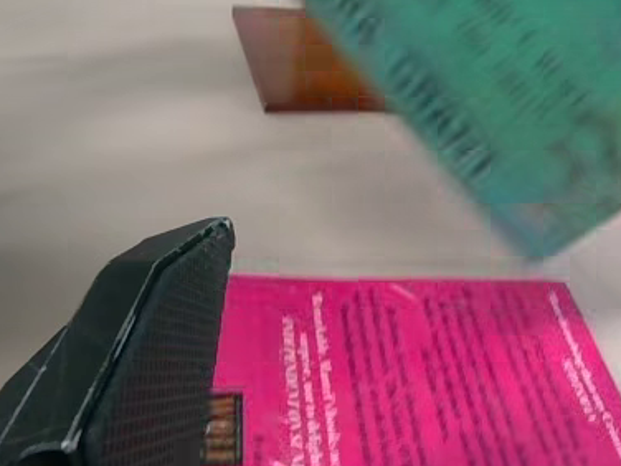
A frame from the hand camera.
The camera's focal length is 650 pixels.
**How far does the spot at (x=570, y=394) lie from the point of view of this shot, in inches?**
Around 11 in.

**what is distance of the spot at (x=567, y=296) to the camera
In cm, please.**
Roughly 32 cm.

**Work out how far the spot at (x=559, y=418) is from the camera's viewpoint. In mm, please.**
About 268 mm.

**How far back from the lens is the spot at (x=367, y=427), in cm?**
26 cm from the camera.

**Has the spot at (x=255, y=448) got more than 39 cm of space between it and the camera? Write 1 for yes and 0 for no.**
0

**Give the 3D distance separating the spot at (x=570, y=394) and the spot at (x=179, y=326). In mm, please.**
Looks like 241 mm.

